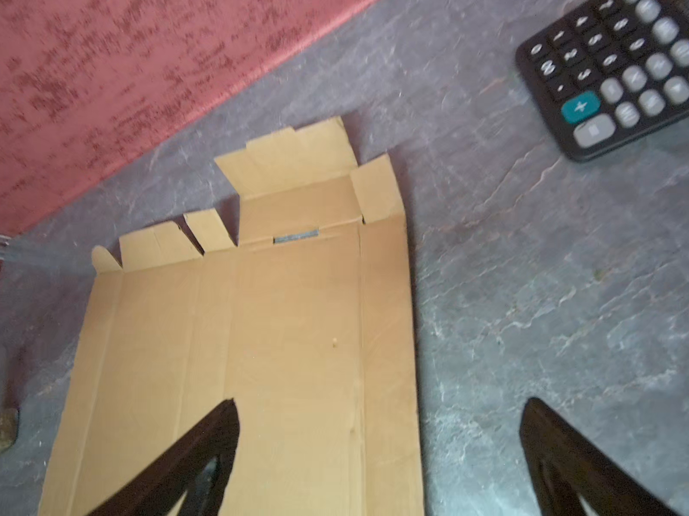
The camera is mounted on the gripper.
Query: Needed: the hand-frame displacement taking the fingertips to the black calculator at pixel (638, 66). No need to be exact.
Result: Right: 189mm / up: 105mm / forward: 175mm.
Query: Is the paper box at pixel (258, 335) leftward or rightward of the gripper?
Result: Left.
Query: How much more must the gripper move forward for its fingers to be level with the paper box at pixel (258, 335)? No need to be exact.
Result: 167mm.
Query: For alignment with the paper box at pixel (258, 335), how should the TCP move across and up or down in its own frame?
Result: Left: 117mm / down: 117mm.
